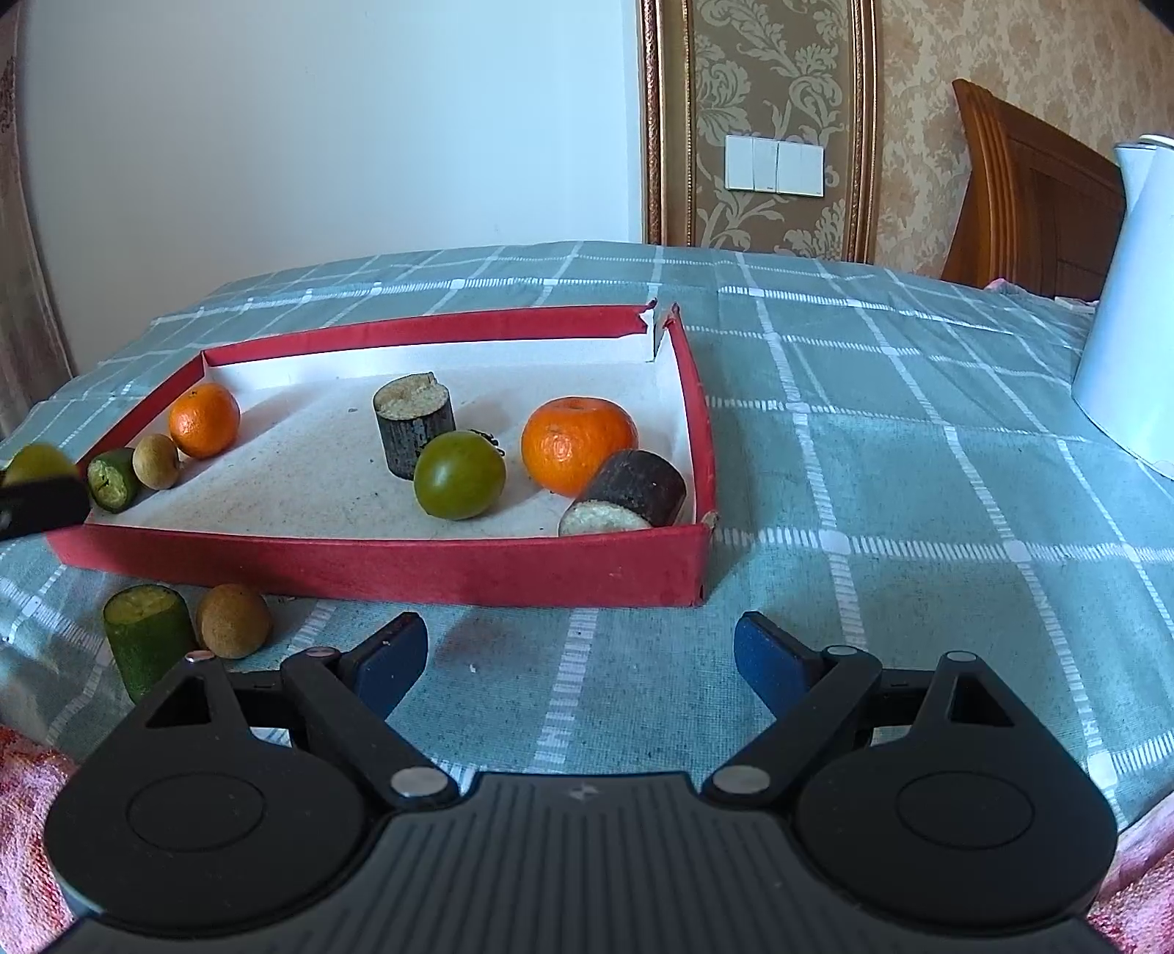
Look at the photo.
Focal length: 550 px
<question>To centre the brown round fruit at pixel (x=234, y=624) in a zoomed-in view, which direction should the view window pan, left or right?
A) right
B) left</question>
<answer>B</answer>
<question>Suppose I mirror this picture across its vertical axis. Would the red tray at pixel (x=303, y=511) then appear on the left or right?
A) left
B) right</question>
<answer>B</answer>
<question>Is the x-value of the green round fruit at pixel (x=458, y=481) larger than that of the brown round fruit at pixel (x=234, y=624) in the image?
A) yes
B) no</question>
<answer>A</answer>
